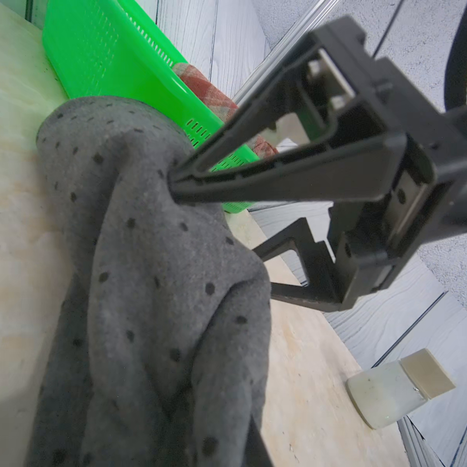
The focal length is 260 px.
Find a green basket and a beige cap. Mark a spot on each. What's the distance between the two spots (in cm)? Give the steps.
Green basket: pixel (111, 54), depth ≈ 19.8 cm
Beige cap: pixel (422, 367), depth ≈ 32.4 cm
Difference in the image plane ≈ 44.2 cm
Depth difference = 32.4 - 19.8 = 12.6 cm
Total distance = √(difference in the image plane² + depth difference²) = √(44.2² + 12.6²) = 46.0 cm
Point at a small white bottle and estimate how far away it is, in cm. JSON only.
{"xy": [394, 388], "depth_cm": 32.8}
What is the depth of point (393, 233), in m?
0.109
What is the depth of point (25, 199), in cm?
13.4
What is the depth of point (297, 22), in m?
0.614
